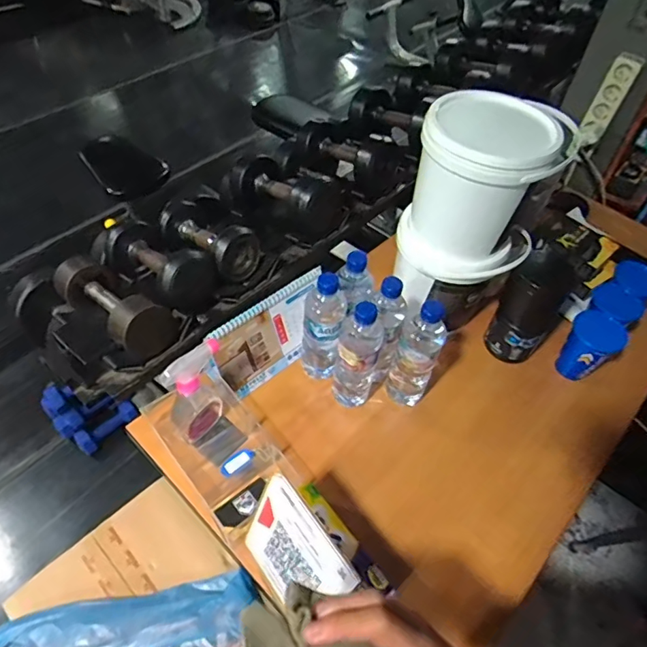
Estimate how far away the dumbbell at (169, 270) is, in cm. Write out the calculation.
Edge pixels: (94, 242), (213, 298)
True span: about 24.4 cm
Apparent span = sqrt((213 - 94)^2 + (298 - 242)^2) = 132 px
Focal length: about 490 px
Distance from the camera = focal length * true span / apparent span = 490 * 24.4 / 132 = 90.6 cm
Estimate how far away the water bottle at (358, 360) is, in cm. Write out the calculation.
Edge pixels: (370, 302), (344, 406)
True span: about 17.1 cm
Apparent span = sqrt((370 - 344)^2 + (406 - 302)^2) = 107 px
Distance from the camera = focal length * true span / apparent span = 490 * 17.1 / 107 = 78.3 cm
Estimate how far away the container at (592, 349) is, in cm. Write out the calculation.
Edge pixels: (605, 313), (575, 381)
True span: about 13.6 cm
Apparent span = sqrt((605 - 575)^2 + (381 - 313)^2) = 74 px
Distance from the camera = focal length * true span / apparent span = 490 * 13.6 / 74 = 90.1 cm
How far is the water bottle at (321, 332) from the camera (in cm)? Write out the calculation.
Edge pixels: (330, 272), (318, 379)
True span: about 17.7 cm
Apparent span = sqrt((330 - 318)^2 + (379 - 272)^2) = 108 px
Distance from the camera = focal length * true span / apparent span = 490 * 17.7 / 108 = 80.3 cm
